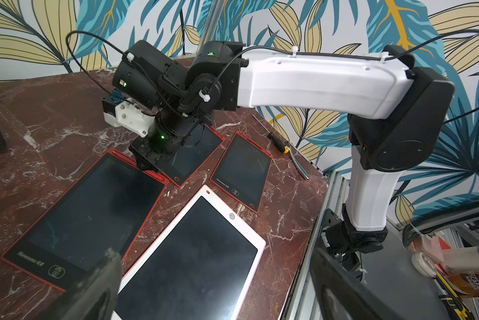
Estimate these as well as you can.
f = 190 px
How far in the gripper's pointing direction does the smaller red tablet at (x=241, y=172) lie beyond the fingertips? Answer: 38.3 centimetres
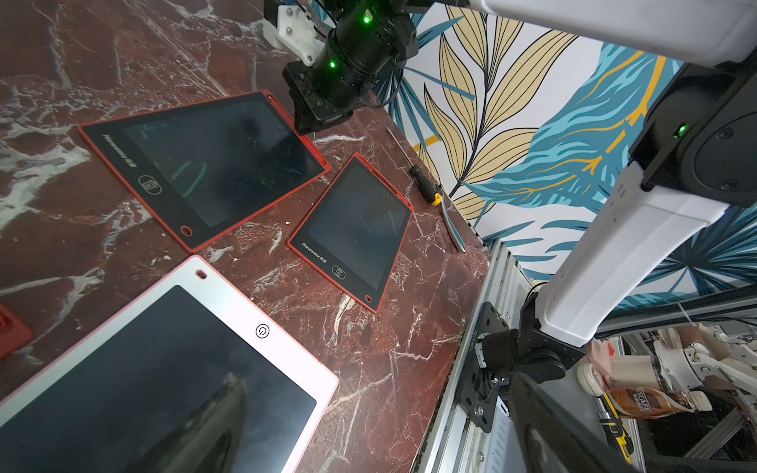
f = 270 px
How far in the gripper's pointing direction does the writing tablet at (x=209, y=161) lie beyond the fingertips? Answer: 23.8 centimetres
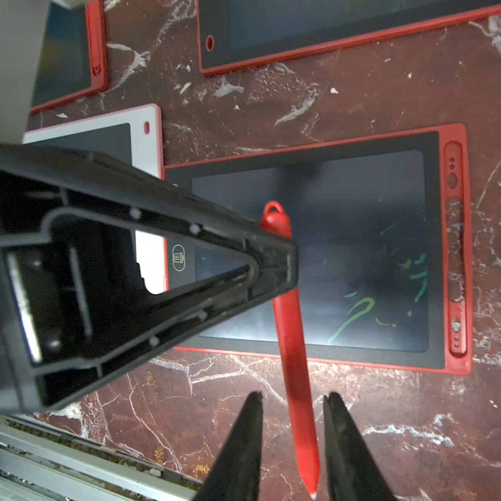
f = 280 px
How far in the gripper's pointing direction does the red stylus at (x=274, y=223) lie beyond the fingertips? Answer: 2.1 centimetres
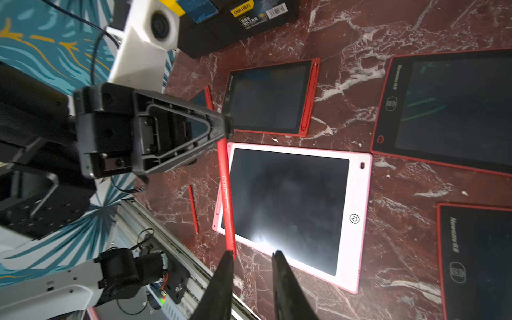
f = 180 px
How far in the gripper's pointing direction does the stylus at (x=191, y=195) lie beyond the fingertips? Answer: 30.7 centimetres
